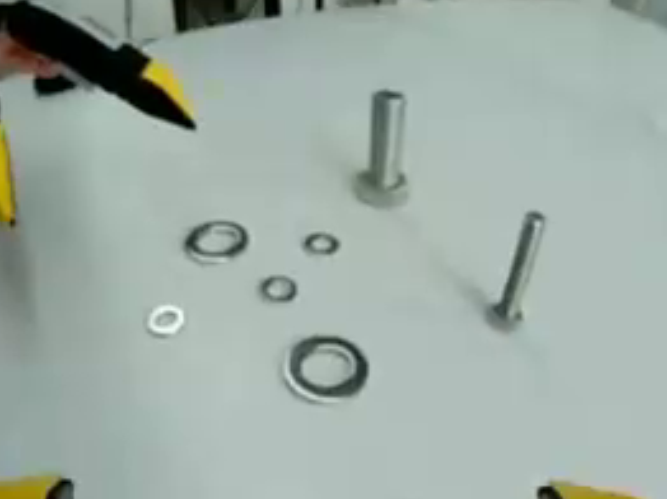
Is the thin small bolt @ column 520, row 268 farther from the camera than the thick large bolt @ column 383, row 146? Return a boolean.
=> False
Range to the surface at column 395, row 248? (in centimetres) Reply in plain English.
=> The camera is 29.2 centimeters from the surface at column 395, row 248.
Say whether the surface at column 146, row 189 sits closer to the lens than the surface at column 630, row 113 does. Return a boolean.
=> True
Is the surface at column 418, row 6 at a shallower depth than the surface at column 568, row 227? Return a boolean.
=> False
Need depth of the surface at column 260, row 283 from the camera. (in centimetres) Reply in plain English.
=> It's roughly 26.7 centimeters from the lens.
Can you tell how far the surface at column 479, row 204 is from the camera? (in centimetres) Reply in plain English.
=> Maybe 32.8 centimeters.
